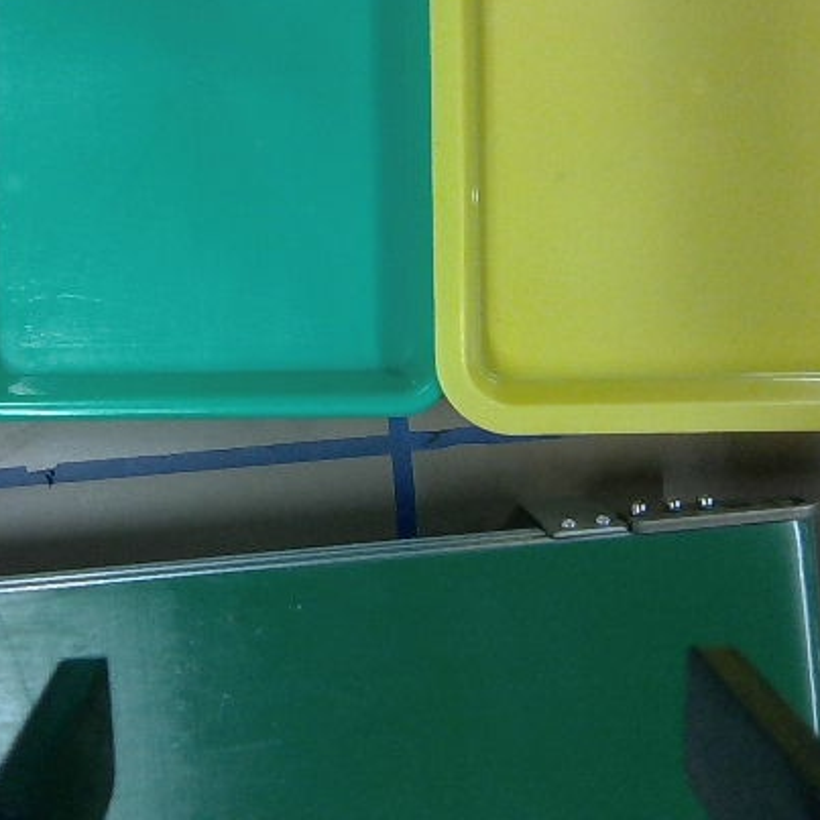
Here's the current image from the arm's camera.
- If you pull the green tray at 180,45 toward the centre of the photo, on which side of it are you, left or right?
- right
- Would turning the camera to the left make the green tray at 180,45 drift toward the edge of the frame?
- no
